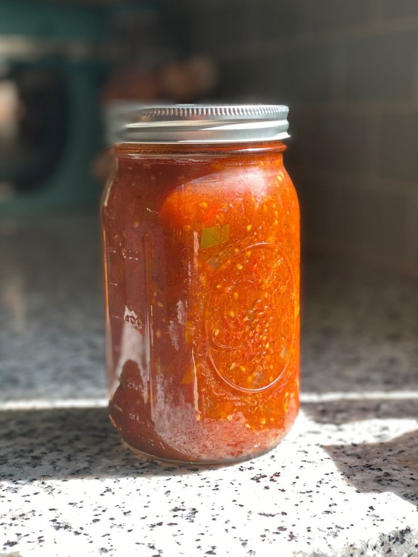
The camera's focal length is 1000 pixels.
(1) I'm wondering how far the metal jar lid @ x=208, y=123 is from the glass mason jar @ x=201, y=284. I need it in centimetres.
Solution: 7.9 centimeters
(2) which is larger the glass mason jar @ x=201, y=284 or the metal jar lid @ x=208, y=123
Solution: The glass mason jar, I'd say.
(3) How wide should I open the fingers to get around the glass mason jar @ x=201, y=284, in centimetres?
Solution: Somewhere near 9.6 centimeters.
